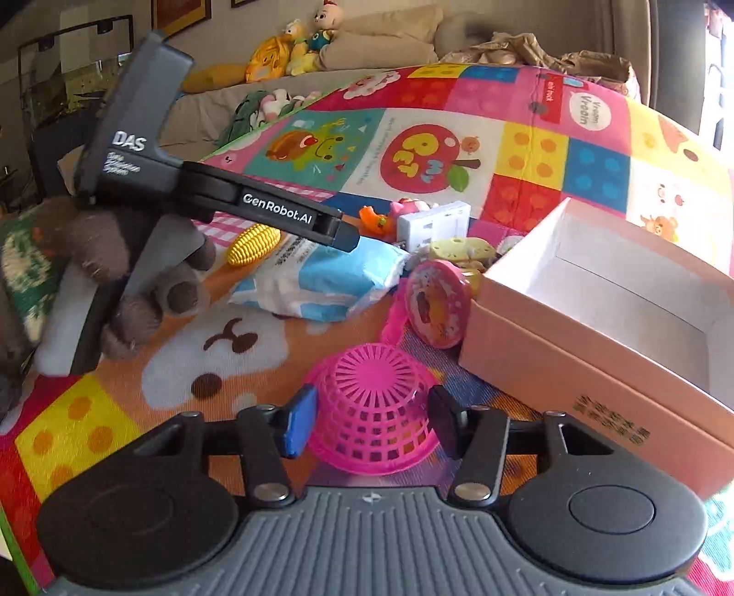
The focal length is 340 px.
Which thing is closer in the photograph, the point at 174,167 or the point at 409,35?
the point at 174,167

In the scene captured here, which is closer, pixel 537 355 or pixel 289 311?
pixel 537 355

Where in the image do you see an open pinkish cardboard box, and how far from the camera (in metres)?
[551, 381], 0.173 metres

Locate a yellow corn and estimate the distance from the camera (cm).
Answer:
(253, 243), 30.9 cm

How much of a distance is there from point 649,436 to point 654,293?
0.185m

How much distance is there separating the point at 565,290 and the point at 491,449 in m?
0.257

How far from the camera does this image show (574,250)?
29.8cm

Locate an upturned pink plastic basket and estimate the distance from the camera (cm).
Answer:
(372, 390), 12.9 cm

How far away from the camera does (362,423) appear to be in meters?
0.123

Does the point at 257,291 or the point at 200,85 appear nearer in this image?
the point at 257,291

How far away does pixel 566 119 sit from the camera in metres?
0.400

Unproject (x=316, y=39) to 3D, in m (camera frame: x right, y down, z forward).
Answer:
(-0.248, -1.189, 1.142)

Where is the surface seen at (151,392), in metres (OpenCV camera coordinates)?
(-0.152, 0.057, 0.195)

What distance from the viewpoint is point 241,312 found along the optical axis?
262mm

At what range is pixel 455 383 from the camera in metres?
0.206

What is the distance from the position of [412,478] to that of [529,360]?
9.2 cm

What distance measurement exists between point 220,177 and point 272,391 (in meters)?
0.129

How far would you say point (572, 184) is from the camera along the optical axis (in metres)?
0.392

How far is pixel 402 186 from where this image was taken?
463 mm

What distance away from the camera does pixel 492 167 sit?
1.425 feet

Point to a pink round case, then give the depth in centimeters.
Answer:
(438,303), 21.5 centimeters
